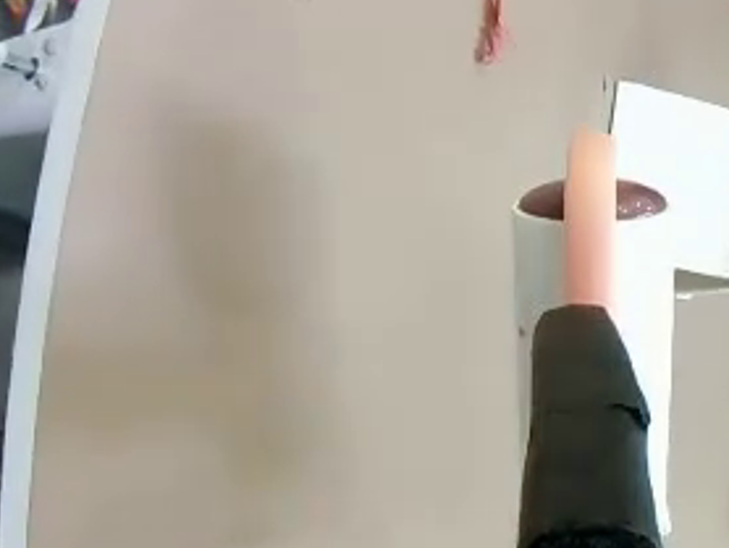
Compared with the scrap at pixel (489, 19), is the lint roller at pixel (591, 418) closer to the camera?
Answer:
yes
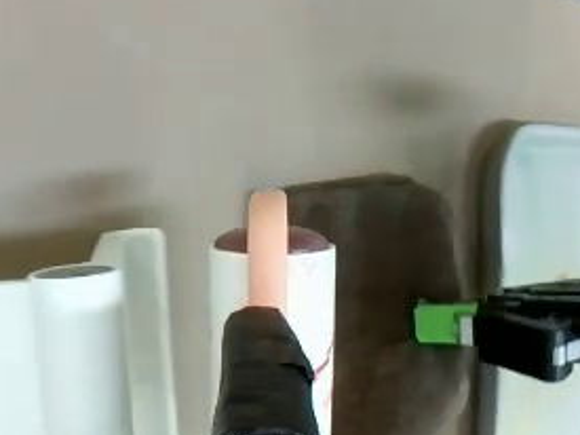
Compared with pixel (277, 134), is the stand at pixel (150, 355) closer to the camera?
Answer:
yes
